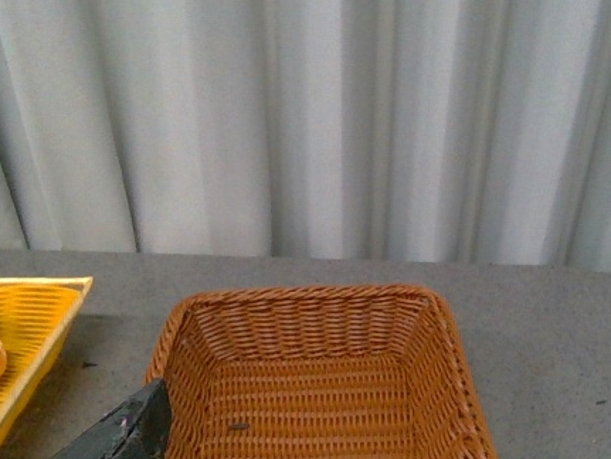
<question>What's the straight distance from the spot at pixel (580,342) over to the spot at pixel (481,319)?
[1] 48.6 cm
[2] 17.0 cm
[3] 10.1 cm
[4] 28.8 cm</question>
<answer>3</answer>
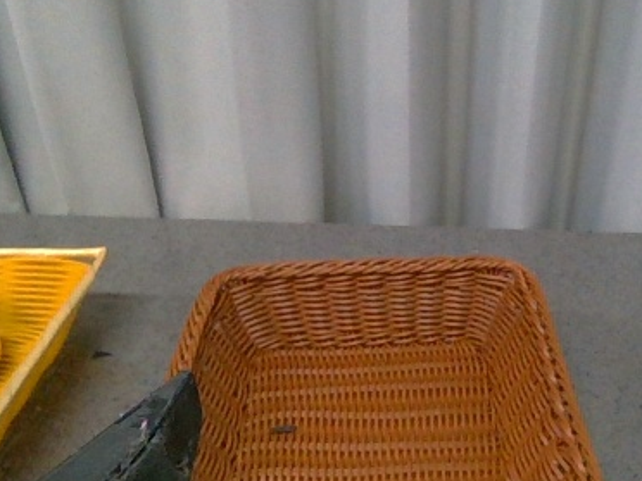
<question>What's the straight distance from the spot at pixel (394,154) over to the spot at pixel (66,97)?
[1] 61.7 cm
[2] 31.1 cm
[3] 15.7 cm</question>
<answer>2</answer>
